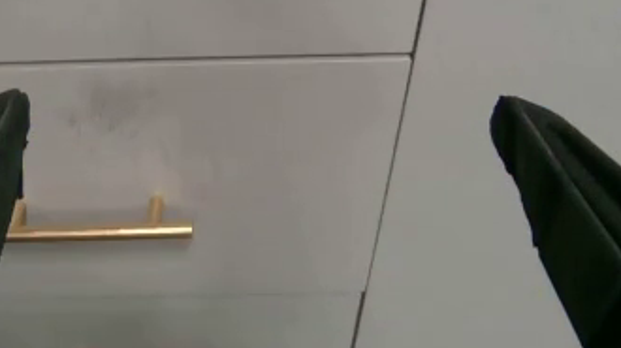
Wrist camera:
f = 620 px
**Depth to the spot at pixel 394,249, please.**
about 0.49 metres

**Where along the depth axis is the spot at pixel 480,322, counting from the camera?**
about 0.60 metres

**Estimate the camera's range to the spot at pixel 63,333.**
about 0.52 metres

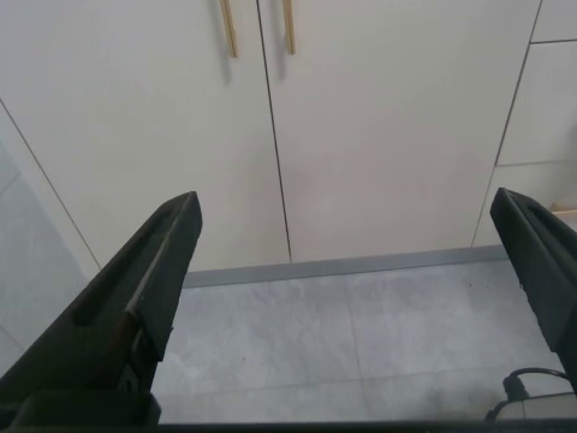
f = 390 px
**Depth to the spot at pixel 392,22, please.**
about 0.56 metres

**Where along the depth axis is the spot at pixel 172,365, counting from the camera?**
about 0.82 metres

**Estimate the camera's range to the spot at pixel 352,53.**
about 0.59 metres

